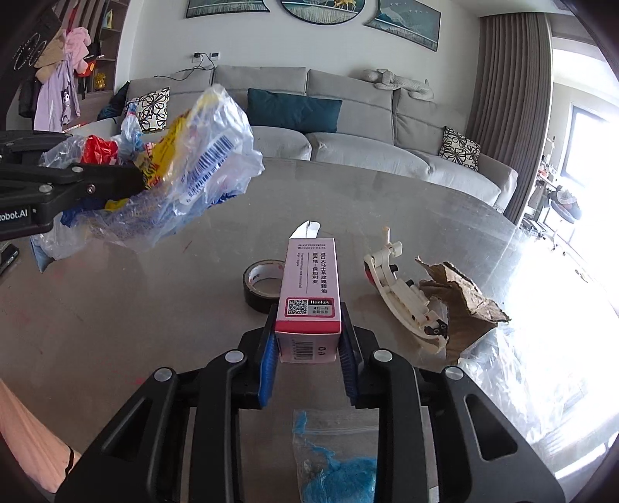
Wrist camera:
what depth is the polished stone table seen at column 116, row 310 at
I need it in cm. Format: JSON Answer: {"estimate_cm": 14.2}
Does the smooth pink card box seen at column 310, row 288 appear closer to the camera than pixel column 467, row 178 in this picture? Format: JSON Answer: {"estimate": true}
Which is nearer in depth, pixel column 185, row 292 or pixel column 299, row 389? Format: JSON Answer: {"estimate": "pixel column 299, row 389"}
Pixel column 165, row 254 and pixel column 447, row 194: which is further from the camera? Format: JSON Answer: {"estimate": "pixel column 447, row 194"}
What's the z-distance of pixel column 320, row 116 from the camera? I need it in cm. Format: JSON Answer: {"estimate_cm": 135.1}
